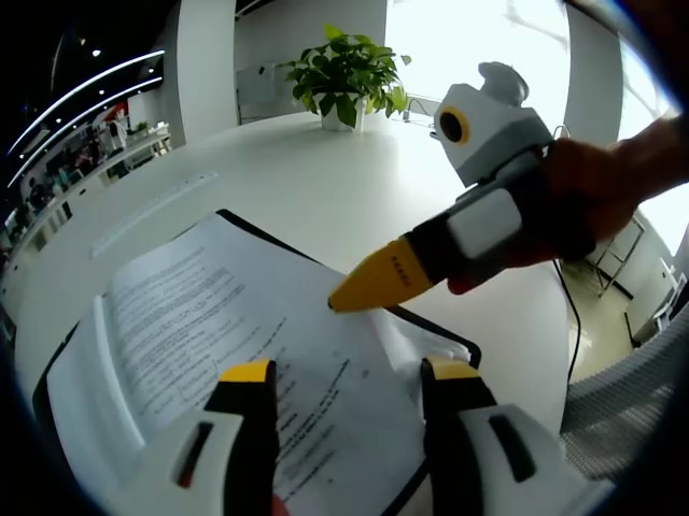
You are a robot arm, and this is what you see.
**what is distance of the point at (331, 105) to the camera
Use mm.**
524 millimetres.

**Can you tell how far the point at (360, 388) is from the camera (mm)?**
108 millimetres.

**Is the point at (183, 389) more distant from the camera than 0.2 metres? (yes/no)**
No.

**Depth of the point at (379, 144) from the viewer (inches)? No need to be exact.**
20 inches.

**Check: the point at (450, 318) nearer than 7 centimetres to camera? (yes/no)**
No.

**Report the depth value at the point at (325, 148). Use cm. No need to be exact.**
46 centimetres.

